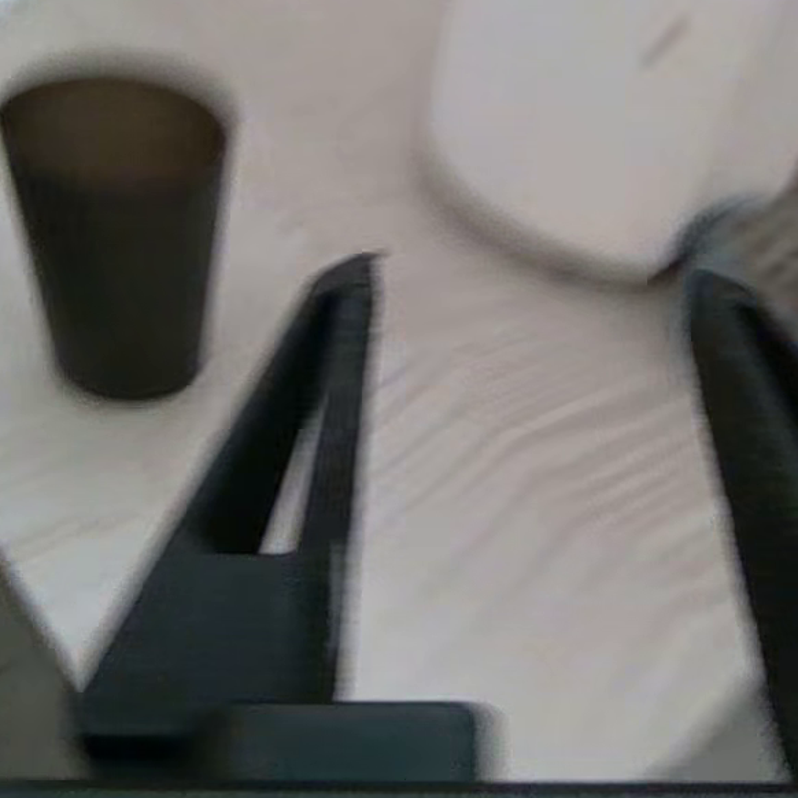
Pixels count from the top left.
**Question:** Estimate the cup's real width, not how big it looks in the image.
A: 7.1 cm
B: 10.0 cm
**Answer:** A: 7.1 cm

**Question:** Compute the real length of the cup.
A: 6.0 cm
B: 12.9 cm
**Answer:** B: 12.9 cm

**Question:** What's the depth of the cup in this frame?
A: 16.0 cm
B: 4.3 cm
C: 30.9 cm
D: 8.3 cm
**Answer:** C: 30.9 cm

